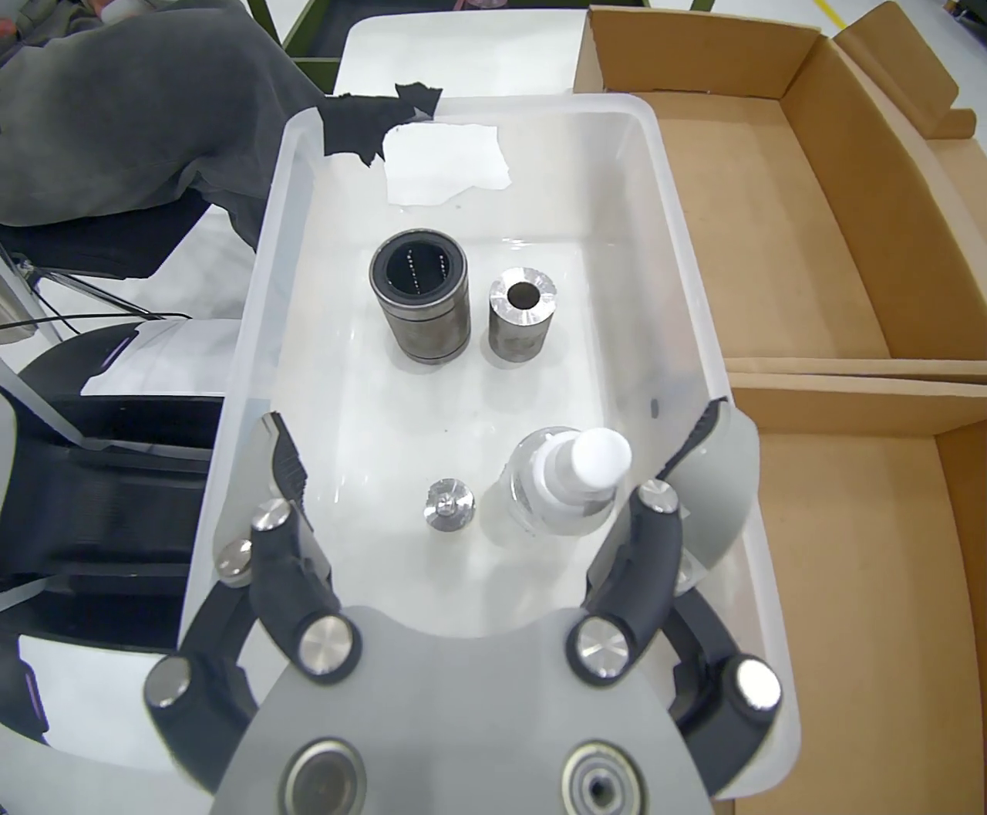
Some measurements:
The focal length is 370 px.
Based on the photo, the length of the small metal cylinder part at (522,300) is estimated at 59 millimetres.
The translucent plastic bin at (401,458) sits 230 millimetres from the camera.
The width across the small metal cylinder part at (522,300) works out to 35 millimetres.
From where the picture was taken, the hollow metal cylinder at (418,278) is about 218 millimetres away.
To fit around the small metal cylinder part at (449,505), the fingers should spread 23 millimetres.
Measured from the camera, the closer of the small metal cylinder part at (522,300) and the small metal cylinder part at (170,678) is the small metal cylinder part at (170,678).
